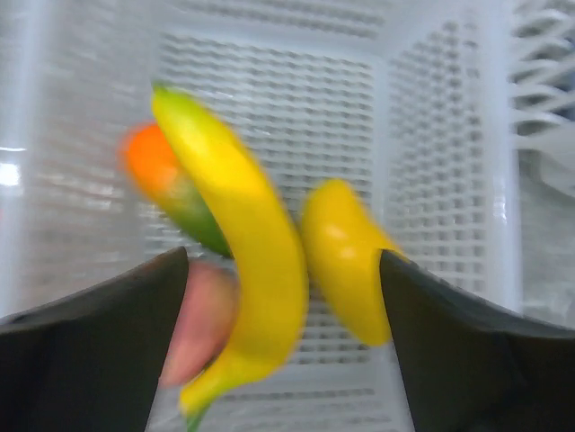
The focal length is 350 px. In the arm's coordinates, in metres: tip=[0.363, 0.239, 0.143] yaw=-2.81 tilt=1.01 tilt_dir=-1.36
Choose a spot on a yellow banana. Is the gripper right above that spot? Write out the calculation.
Yellow banana: pixel (247, 252)
Spot straight below the gripper: (269, 258)
Error right in the image: about -0.012 m
Error up in the image: about 0.003 m
Image right, in the arm's axes = (cos(yaw), sin(yaw)) = (cos(-2.81), sin(-2.81)) = (-0.946, -0.326)
Image up, in the arm's axes = (-sin(yaw), cos(yaw)) = (0.326, -0.946)
Move = error right * image right + error up * image up = -0.012 * (-0.946, -0.326) + 0.003 * (0.326, -0.946) = (0.012, 0.001) m
Target = tip + move = (0.363, 0.239) + (0.012, 0.001) = (0.375, 0.240) m
Length of the move = sqrt(0.012^2 + 0.001^2) = 0.012 m
Lined up (within 0.02 m)? 0.012 < 0.02, so yes
